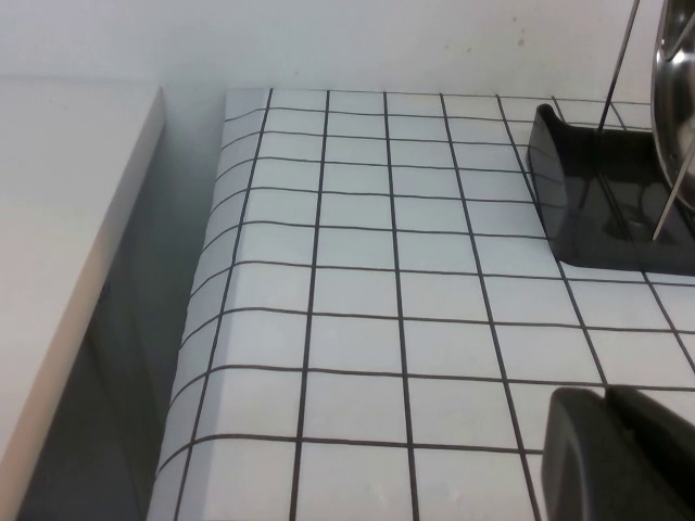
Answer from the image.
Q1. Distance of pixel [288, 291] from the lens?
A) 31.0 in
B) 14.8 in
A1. B

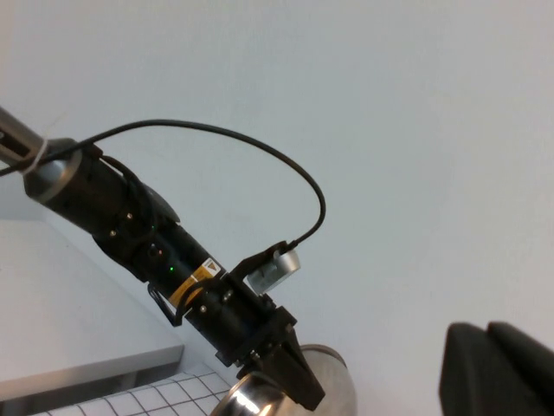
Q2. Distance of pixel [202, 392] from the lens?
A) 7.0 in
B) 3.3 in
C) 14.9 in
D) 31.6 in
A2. D

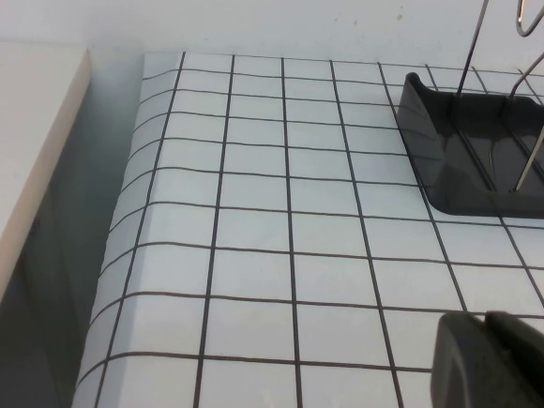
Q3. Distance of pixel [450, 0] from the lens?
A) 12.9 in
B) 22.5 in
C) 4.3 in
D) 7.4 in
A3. B

